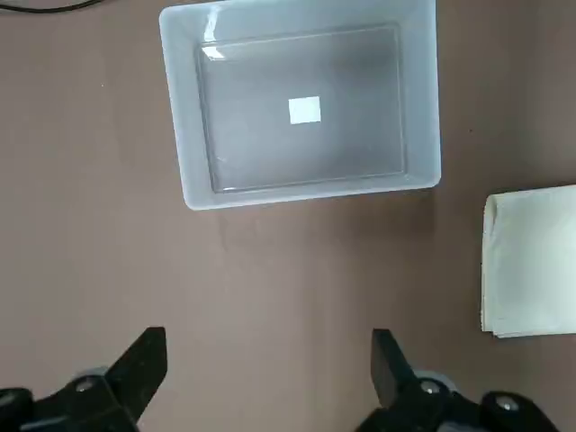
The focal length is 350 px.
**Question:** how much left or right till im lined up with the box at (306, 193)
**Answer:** 25 millimeters to the right

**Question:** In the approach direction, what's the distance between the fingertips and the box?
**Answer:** 302 millimeters

